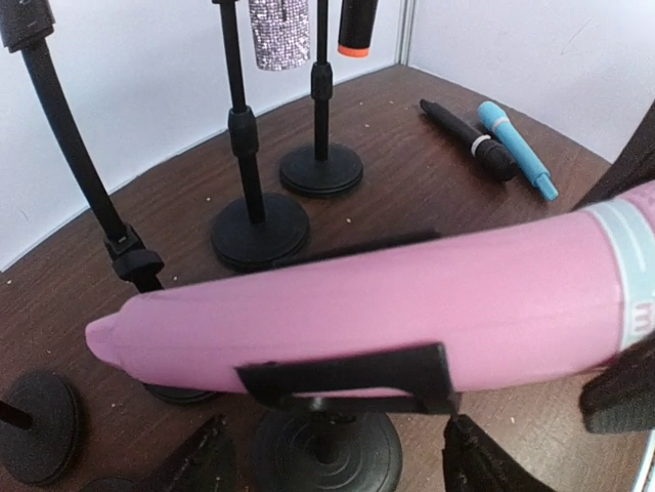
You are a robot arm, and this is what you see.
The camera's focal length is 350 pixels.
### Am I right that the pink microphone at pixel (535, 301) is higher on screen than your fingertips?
Yes.

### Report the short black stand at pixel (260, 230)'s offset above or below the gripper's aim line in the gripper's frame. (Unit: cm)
3.3 cm down.

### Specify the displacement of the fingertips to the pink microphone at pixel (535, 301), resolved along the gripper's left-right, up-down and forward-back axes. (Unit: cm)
3.2 cm to the right, then 5.9 cm up, then 1.9 cm back.

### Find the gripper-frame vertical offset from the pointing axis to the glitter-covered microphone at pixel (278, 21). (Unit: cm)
14.5 cm up.

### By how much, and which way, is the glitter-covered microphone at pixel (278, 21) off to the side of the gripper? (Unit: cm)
3.8 cm to the left.

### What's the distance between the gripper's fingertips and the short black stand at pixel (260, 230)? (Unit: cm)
~28.2 cm.

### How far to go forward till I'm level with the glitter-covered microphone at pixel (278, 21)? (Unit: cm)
~15.4 cm.

